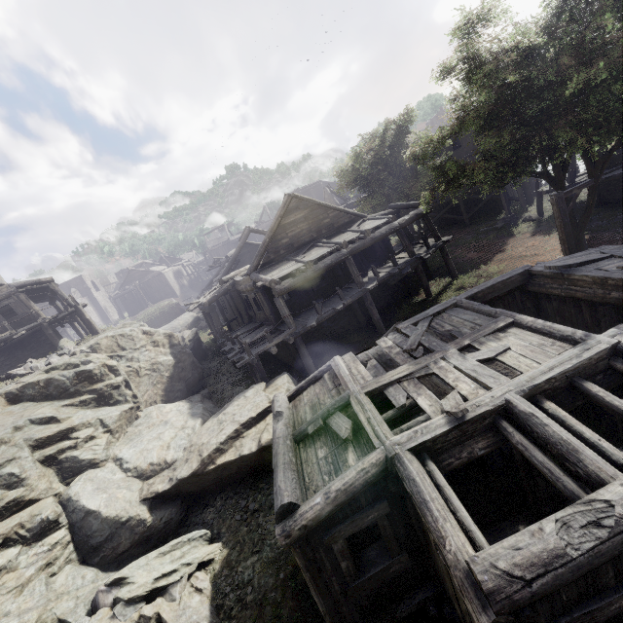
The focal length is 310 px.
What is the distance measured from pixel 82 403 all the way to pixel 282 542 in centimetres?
1219

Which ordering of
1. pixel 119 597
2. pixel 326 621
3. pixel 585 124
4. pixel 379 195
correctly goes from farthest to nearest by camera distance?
pixel 379 195, pixel 585 124, pixel 119 597, pixel 326 621

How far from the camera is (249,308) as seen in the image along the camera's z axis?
67.2 feet

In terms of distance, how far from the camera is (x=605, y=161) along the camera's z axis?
14.5 meters

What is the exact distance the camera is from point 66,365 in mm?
13781

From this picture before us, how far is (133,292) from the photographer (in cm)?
5750

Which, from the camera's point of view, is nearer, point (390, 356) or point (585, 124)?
point (390, 356)

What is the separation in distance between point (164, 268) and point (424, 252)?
53.3 metres

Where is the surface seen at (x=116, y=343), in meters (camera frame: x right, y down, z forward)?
(-11.02, 1.79, 17.59)

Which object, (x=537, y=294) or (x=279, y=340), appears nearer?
(x=537, y=294)

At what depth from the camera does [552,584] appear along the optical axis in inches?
132

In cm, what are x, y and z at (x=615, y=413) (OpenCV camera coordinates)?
(480, 160, 491)

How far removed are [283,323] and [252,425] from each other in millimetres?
6761

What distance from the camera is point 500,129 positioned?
14523 millimetres

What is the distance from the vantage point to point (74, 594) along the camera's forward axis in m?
8.17

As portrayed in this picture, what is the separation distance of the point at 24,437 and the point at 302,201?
1584cm

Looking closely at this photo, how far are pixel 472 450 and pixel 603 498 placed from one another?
1950mm

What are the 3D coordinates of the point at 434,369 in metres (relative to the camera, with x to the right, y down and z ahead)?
(2.85, 1.34, 7.21)

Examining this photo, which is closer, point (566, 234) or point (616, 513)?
point (616, 513)

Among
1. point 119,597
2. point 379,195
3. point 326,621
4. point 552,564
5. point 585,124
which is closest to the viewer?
point 552,564

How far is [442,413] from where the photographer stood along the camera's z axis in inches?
234

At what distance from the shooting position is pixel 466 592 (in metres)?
3.65

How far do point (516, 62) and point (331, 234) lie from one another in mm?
10905
